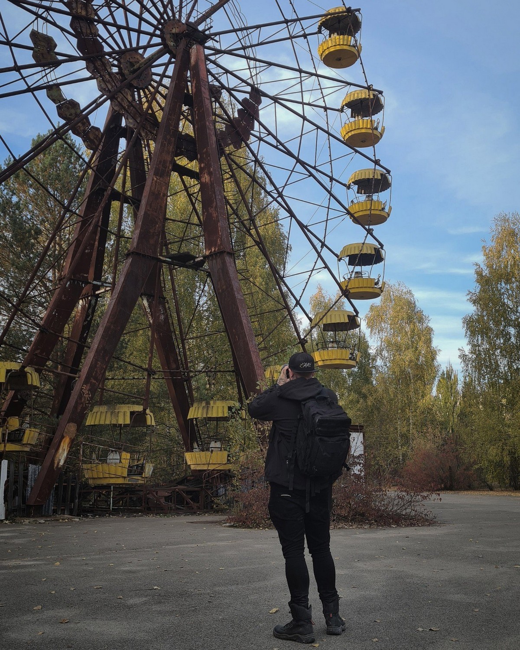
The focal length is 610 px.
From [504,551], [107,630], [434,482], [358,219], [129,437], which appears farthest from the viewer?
[434,482]

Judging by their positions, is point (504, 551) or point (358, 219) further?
point (358, 219)

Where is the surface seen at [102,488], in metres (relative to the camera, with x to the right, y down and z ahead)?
(-4.06, 4.22, 15.66)

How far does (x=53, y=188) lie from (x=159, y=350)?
1063 cm

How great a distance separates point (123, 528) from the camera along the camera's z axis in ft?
36.9

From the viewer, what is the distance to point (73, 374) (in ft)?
43.5

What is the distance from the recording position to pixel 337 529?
34.0 feet

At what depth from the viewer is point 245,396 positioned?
48.8 feet

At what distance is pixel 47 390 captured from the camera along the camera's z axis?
23.3 metres

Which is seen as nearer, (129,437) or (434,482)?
(129,437)

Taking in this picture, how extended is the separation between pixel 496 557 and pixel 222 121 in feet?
49.9

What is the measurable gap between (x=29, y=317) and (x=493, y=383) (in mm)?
24029

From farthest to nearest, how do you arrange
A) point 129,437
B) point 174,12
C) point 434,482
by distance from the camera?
1. point 434,482
2. point 129,437
3. point 174,12

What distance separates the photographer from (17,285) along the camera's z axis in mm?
22297

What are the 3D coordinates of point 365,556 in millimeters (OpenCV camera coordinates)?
(1265, 2760, 7230)

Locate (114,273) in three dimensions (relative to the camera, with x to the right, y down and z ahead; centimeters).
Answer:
(-361, -129, 1504)

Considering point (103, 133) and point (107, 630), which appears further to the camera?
point (103, 133)

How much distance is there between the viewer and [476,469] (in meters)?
31.7

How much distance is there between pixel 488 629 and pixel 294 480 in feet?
5.27

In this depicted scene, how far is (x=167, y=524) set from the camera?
12.4 meters

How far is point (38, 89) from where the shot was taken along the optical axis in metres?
13.9

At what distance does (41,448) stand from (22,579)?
10799 mm

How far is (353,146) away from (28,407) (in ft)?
43.9
